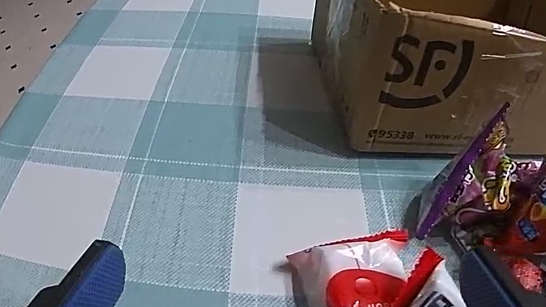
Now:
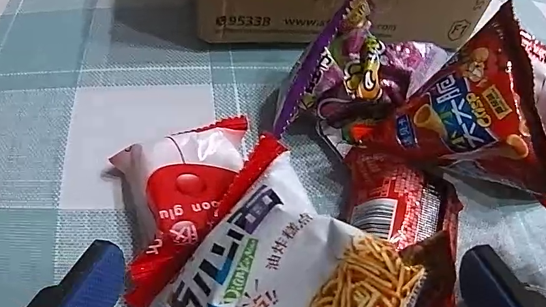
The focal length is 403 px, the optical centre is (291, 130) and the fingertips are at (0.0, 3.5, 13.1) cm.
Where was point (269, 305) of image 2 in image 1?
out of view
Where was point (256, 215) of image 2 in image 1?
out of view
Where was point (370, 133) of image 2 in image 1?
[497, 238]
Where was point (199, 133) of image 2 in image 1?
[370, 243]
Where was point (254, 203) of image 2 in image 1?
[429, 306]
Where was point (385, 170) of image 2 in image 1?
[511, 269]
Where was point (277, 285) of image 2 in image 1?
out of view
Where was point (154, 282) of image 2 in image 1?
out of view
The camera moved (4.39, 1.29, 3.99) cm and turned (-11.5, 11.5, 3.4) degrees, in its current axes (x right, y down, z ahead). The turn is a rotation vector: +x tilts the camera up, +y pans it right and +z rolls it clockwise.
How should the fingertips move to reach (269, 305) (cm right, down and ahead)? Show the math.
Same point in image 1: out of view, so can't triangulate
Depth by eye: about 11.6 cm
Right of the camera: about -0.7 cm
Down from the camera: about 5.4 cm
From the fingertips = (right, down, depth) - fingertips = (-0.7, 5.4, 11.6) - (0.0, 3.5, 13.1) = (-0.7, 1.9, -1.5) cm
Between the fingers? maybe
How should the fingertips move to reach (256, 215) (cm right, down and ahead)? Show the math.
Same point in image 1: out of view, so can't triangulate
Depth by eye: about 13.3 cm
Right of the camera = (x - centre x) * depth / focal length = (256 - 291) * 13.3 / 403 = -1.2 cm
Down from the camera = (y - centre y) * depth / focal length = (215 - 130) * 13.3 / 403 = 2.8 cm
From the fingertips = (right, down, depth) - fingertips = (-1.2, 2.8, 13.3) - (0.0, 3.5, 13.1) = (-1.2, -0.7, 0.2) cm
Between the fingers? yes
